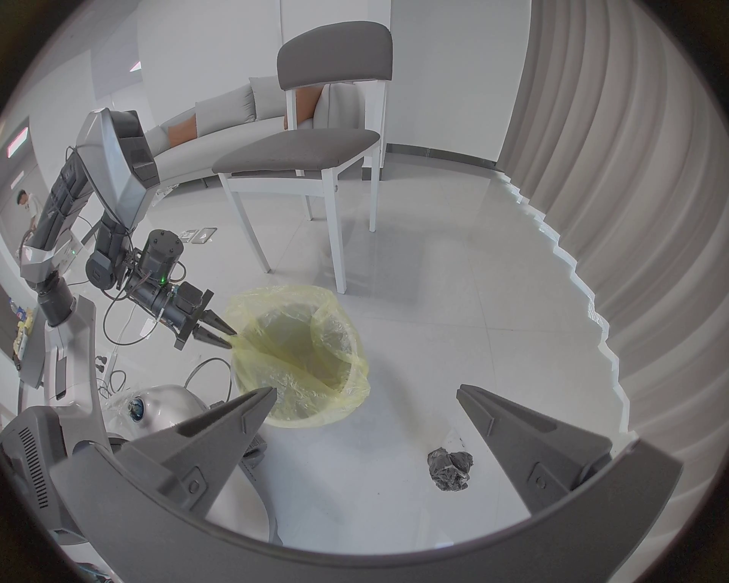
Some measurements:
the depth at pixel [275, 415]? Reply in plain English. Looks like 253 mm.
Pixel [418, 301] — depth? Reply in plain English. 661 mm, roughly.
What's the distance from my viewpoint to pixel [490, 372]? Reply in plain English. I'd say 507 mm.
